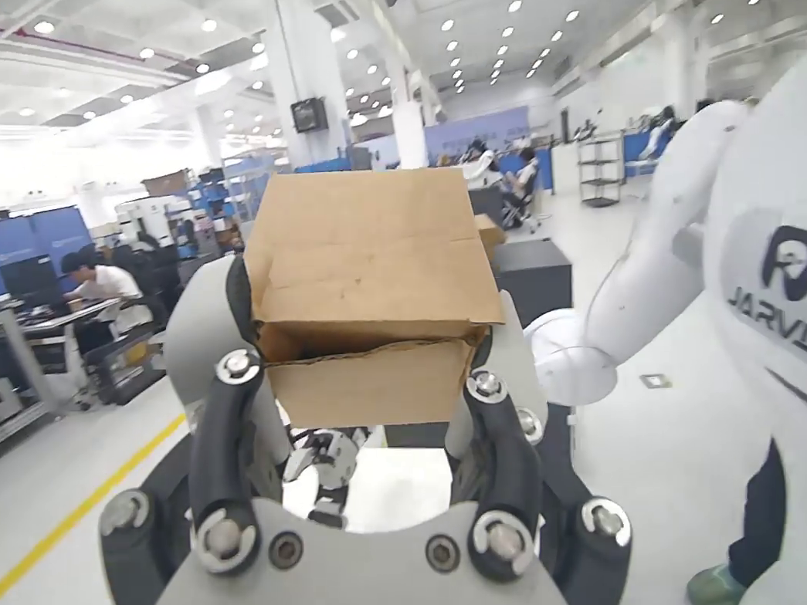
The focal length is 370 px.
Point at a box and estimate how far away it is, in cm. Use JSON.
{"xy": [374, 288], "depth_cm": 11.1}
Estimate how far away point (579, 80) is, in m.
7.328
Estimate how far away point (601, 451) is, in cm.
154.3
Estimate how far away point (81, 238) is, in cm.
570.9
